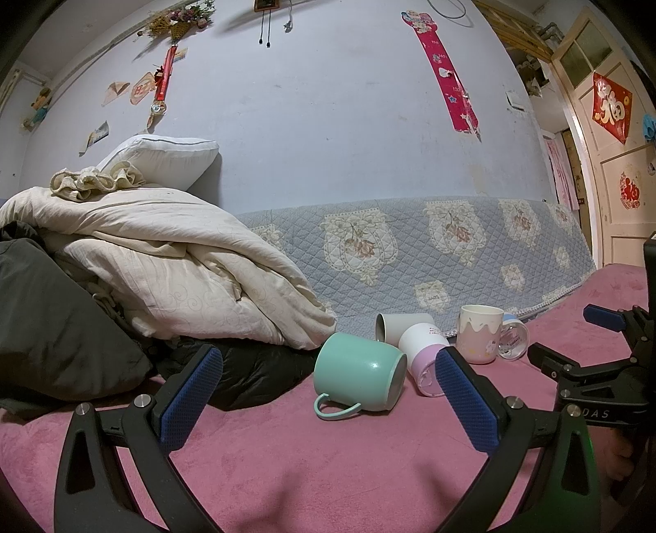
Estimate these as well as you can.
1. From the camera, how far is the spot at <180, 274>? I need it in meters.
approx. 0.301 meters
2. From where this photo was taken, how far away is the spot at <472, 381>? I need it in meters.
approx. 0.074 meters
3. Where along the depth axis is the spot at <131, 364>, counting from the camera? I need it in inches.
approx. 9.3 inches
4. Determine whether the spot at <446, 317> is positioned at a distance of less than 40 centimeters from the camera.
no
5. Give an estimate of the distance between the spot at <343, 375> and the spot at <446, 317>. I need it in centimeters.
approx. 41.0 centimeters
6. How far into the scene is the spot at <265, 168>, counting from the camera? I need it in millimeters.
approx. 720 millimeters
